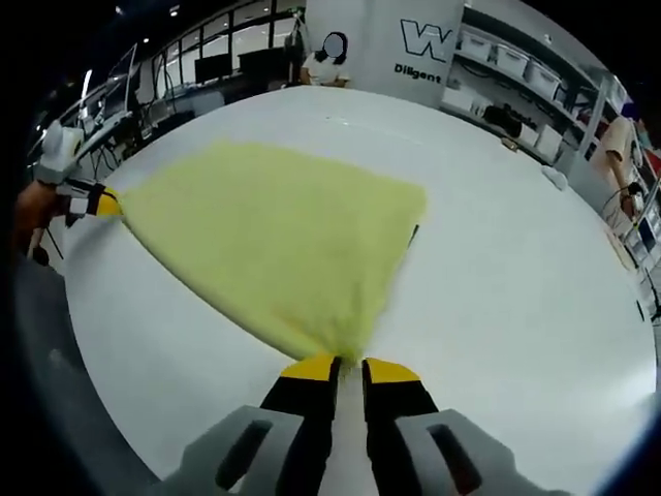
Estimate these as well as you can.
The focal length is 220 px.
The distance between the lens and the point at (476, 310) is 0.152 m.
When the point at (422, 340) and the point at (327, 211) are compared by distance to the camera, the closer is the point at (422, 340).
As the crow flies, the point at (476, 310) to the point at (422, 340) is 0.059 m.
A straight line from the point at (275, 367) to the point at (185, 244) would be 0.140 m long.
The segment joining the point at (505, 360) and the point at (479, 226) has a length of 0.156 m.
The front-to-back separation from the point at (185, 244) back to the point at (479, 226) is 0.056 m.
The camera is separated from the point at (505, 360) by 0.124 m.
